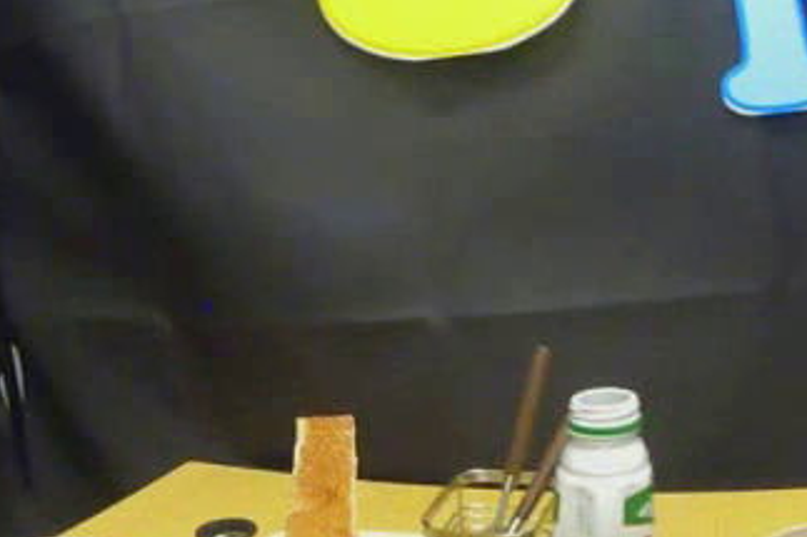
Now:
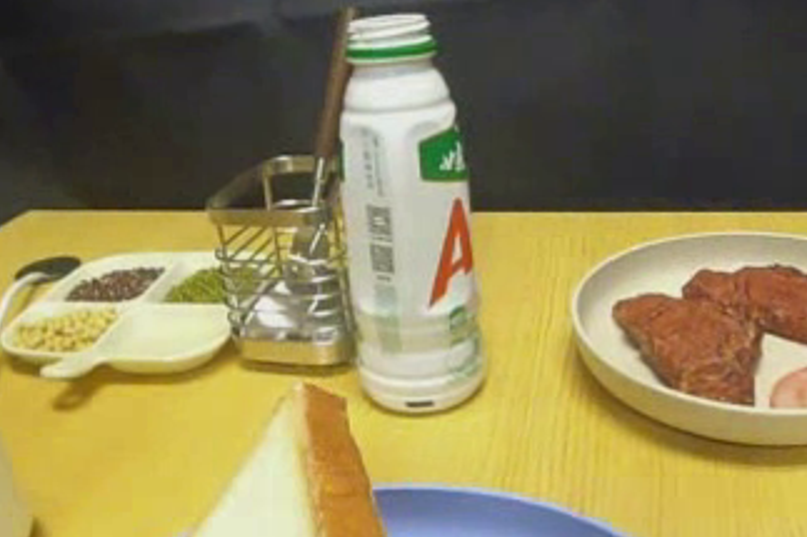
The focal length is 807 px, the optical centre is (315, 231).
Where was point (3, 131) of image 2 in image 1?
[168, 384]
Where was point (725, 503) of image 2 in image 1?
out of view
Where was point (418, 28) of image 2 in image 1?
[626, 407]
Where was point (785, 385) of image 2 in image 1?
out of view
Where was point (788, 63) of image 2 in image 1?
out of view
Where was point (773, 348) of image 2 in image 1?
out of view
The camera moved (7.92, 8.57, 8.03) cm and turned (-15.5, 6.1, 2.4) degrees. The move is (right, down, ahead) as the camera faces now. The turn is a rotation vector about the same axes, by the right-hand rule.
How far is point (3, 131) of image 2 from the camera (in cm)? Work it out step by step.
Same point in image 1: (168, 384)
Lens distortion: too large to triangulate
Depth ≈ 81.6 cm
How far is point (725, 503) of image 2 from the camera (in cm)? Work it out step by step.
Same point in image 1: out of view, so can't triangulate
Depth ≈ 27.5 cm
